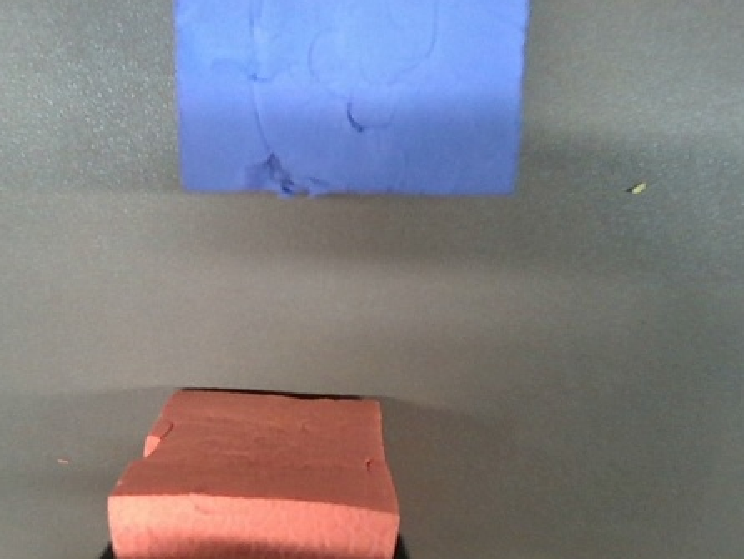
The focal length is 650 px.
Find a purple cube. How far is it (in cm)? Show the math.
Position in the image: (351, 62)
Edges: (175, 65), (522, 65)
Size in the image = 522 - 175 = 347 px
Physical size ≈ 6.1 cm
Depth = focal length × physical size / size in the image = 650 × 6.1 / 347 = 11.4 cm
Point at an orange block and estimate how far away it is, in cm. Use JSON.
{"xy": [256, 521], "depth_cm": 13.2}
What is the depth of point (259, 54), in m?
0.113
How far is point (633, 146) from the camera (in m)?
0.170
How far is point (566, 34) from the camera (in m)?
0.163
